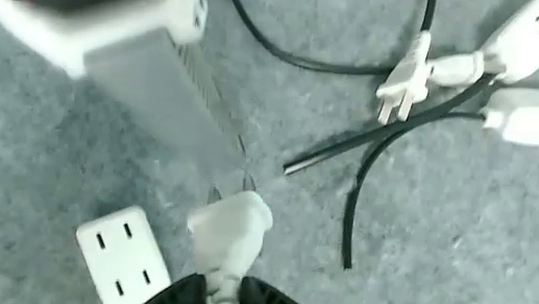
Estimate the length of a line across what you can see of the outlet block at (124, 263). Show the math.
Real size ~ 3.0 cm
Endpoints: (92, 277), (159, 250)
Size in the image = sqrt((159 - 92)**2 + (277 - 250)**2) = 72 px
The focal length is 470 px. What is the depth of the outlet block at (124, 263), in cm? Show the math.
Depth = focal length * real size / size in the image = 470 * 3.0 / 72 = 19.6 cm
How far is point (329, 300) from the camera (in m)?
0.23
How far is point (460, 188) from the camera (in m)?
0.26
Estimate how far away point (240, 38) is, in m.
0.24
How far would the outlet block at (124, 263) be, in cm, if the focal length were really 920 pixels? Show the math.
Depth = focal length * real size / size in the image = 920 * 3.0 / 72 = 38.3 cm
